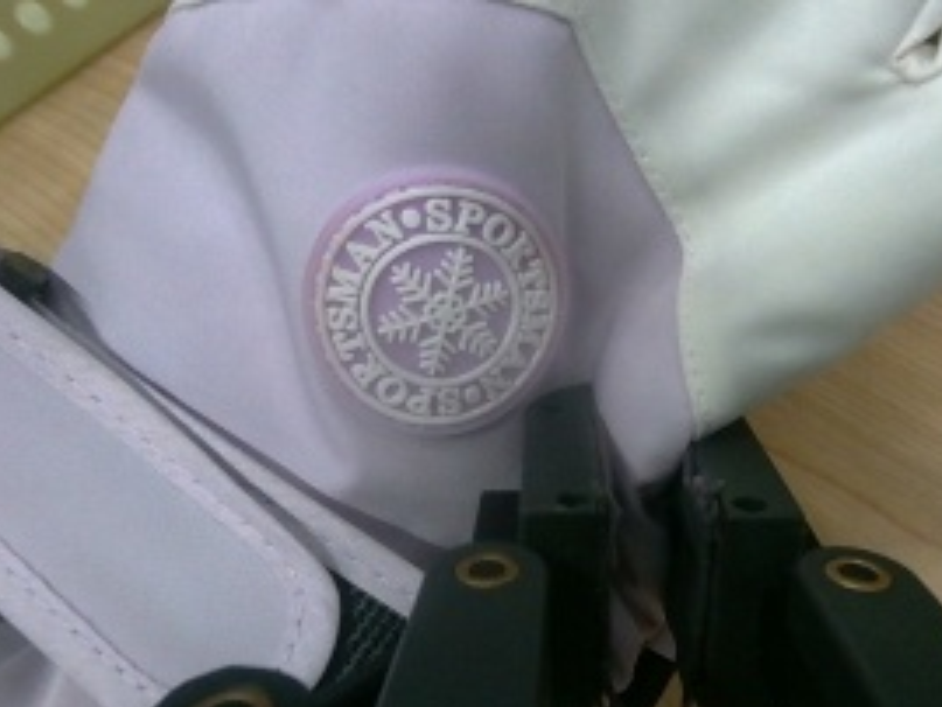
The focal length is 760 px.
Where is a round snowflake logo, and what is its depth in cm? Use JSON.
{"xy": [435, 274], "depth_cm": 9.2}
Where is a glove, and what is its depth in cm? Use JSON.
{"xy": [453, 204], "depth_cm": 9.0}
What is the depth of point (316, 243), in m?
0.091
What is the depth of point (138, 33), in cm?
26.6
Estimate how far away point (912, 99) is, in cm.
8.7
